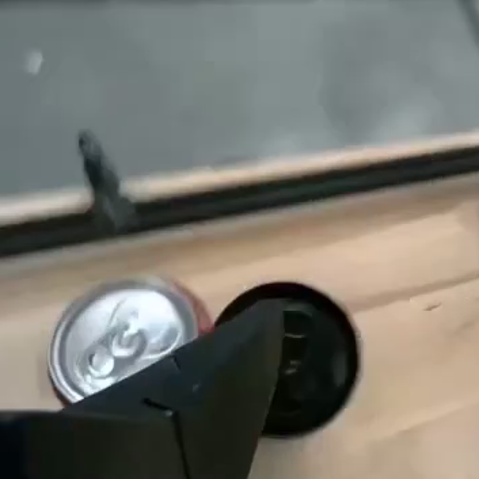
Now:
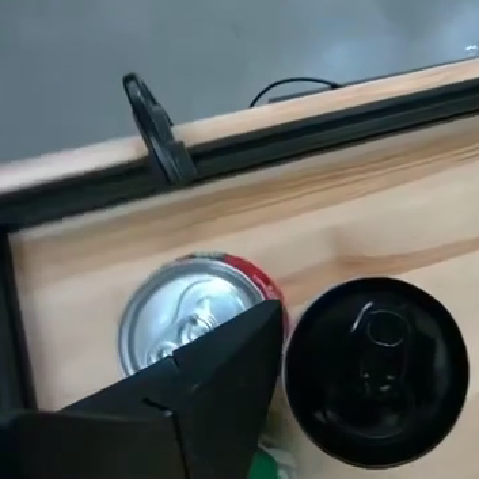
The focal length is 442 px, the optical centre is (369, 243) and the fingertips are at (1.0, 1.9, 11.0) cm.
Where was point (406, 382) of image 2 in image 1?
[307, 369]
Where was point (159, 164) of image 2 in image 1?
[104, 213]
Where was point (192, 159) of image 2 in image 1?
[135, 210]
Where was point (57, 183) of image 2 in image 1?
out of view
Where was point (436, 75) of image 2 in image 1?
[359, 152]
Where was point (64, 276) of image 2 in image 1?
out of view
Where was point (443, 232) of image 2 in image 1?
[364, 286]
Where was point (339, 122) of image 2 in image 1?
[273, 187]
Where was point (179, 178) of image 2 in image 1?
[121, 227]
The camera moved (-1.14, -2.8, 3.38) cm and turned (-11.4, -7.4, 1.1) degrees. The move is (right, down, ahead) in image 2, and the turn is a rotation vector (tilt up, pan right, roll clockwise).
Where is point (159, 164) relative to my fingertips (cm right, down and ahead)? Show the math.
Same point in image 1: (104, 213)
Lens distortion: small
Without the rotation = (104, 213) rotated by (11.4, 7.4, -1.1) degrees = (168, 132)
Parallax in y = 132 - 164 = -32 px
Pixels from centre = 132 - 243 = -111 px
Depth = (focal length · move down - pixels from centre · move ahead) / parallax = (442 · (-2.8) - (-111) · 3.38) / (-32) = (-1237.6 - (-375.18)) / (-32) = -862.42 / (-32) = 27.0 cm
Right of the camera = (x - centre x) · depth / focal length = (159 - 369) · 27.0 / 442 = -12.8 cm
Down from the camera = (y - centre y) · depth / focal length = (164 - 243) · 27.0 / 442 = -4.8 cm
Offset = (right, down, depth) - fingertips = (-12.8, -4.8, 27.0) - (1.0, 1.9, 11.0) = (-13.8, -6.7, 16.0) cm
Would closing now pinch that exact spot? no
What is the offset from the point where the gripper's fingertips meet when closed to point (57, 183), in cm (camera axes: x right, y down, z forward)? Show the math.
Same point in image 1: out of view, so can't triangulate
Depth by eye ≈ 26.7 cm
Right of the camera ≈ -19.1 cm
Down from the camera ≈ -3.7 cm
Offset = (right, down, depth) - fingertips = (-19.1, -3.7, 26.7) - (1.0, 1.9, 11.0) = (-20.1, -5.6, 15.7) cm
Would closing now pinch that exact spot? no
